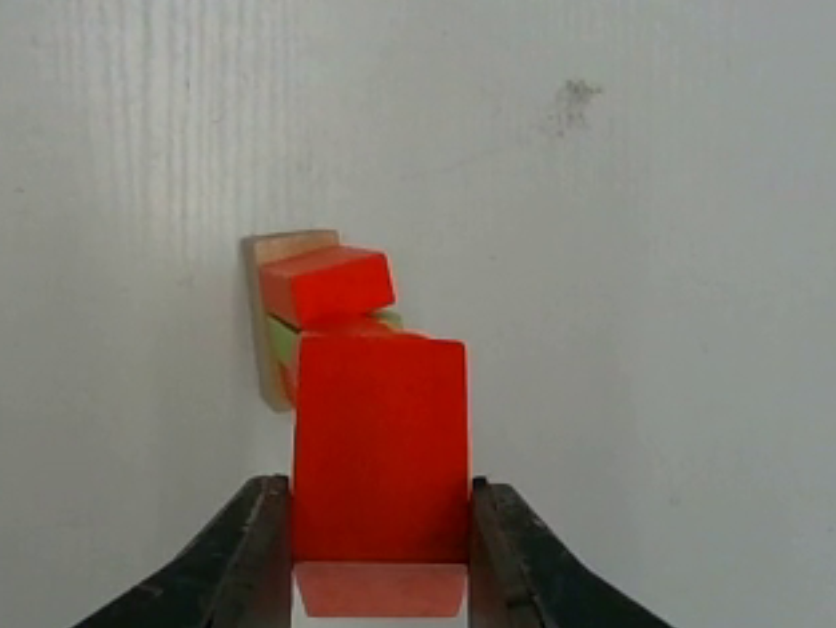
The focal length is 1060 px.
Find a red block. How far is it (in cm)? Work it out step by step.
Position in the image: (383, 412)
Edge pixels: (379, 559), (384, 334)
Apparent span = √((384 - 379)² + (559 - 334)²) = 225 px
Physical span ≈ 3.2 cm
Depth = focal length × physical span / apparent span = 1060 × 3.2 / 225 = 15.1 cm
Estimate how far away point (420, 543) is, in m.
0.14
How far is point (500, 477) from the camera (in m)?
0.35
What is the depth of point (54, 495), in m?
0.31
